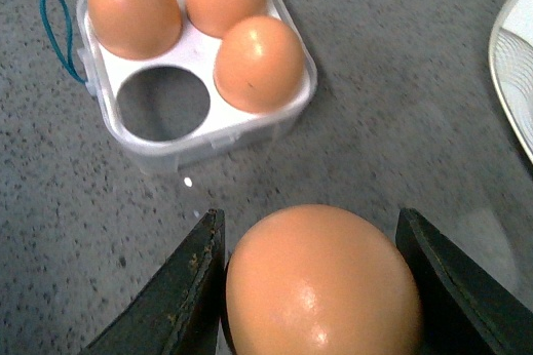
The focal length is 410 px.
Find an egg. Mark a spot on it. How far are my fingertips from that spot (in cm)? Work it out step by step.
Where the fingertips would meet: pixel (301, 224), depth ≈ 10.0 cm
Egg: pixel (320, 292), depth ≈ 7.3 cm
Ahead = object depth − fingertip depth = 7.3 − 10.0 = -2.7 cm
Right of the fingertips ≈ 0.1 cm
Down from the fingertips ≈ 0.6 cm
Straight-line distance = √(ahead² + right² + down²) = √((-2.7)² + 0.1² + 0.6²) = 2.8 cm
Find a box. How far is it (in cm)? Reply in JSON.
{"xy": [208, 139], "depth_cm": 17.9}
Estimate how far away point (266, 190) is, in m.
0.21
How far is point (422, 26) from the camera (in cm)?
27.2
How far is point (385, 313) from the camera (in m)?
0.07
